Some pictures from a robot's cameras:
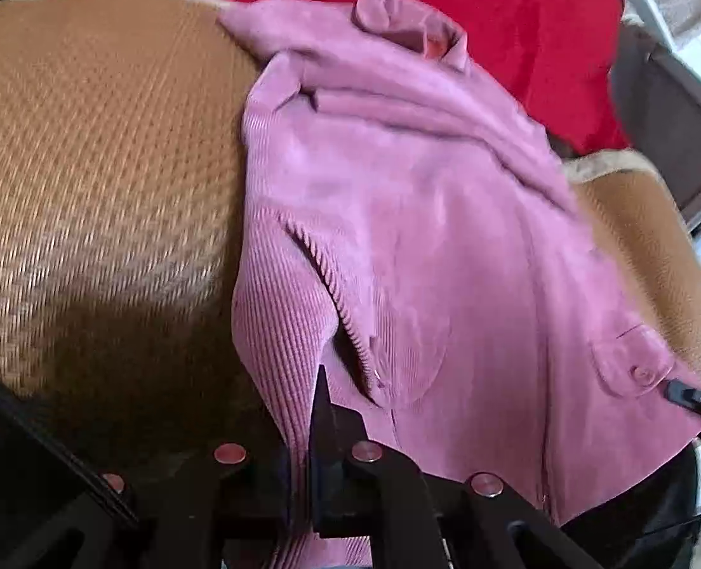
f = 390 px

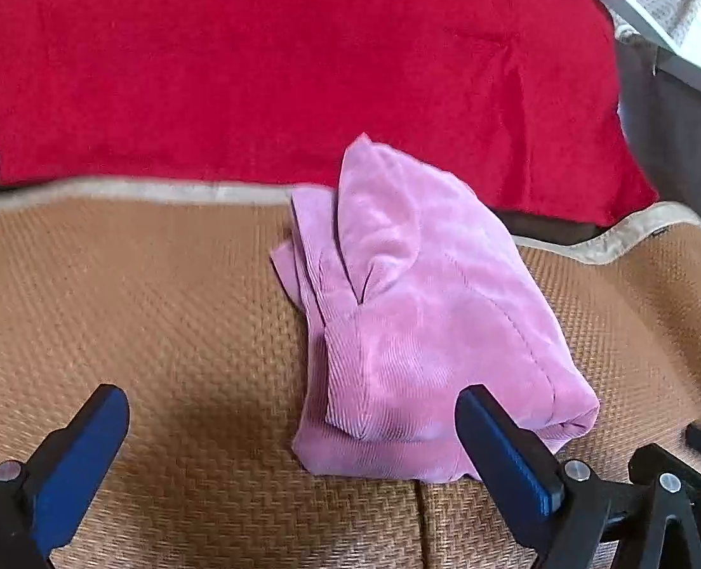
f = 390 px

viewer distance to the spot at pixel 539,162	0.538 metres
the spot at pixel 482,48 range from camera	0.443 metres
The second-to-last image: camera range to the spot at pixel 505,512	0.061 metres
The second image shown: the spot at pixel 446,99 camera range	0.478 metres
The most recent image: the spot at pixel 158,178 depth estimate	0.458 metres
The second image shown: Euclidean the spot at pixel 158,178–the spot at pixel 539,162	0.553 metres
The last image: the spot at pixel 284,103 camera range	0.455 metres
